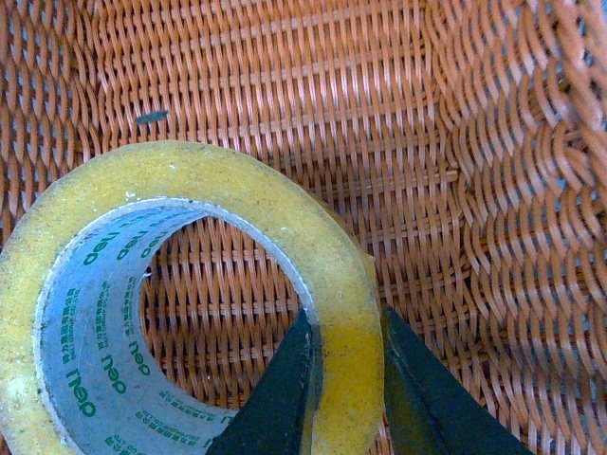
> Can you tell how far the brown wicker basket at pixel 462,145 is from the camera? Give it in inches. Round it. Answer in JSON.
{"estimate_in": 6}
